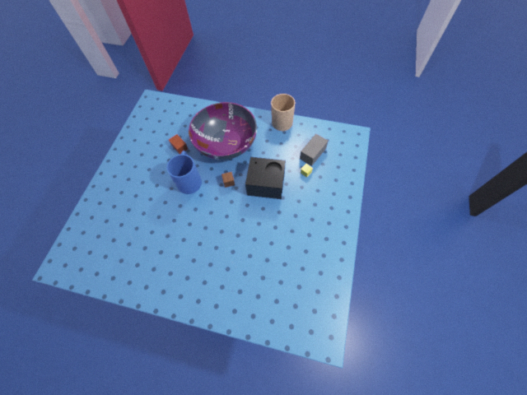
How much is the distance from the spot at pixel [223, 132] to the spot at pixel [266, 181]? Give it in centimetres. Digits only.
30.1
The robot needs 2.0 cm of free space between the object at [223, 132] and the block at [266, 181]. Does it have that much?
yes
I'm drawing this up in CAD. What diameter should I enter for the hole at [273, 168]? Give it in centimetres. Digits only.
5.1
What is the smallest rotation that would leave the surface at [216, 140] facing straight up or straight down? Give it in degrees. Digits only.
0
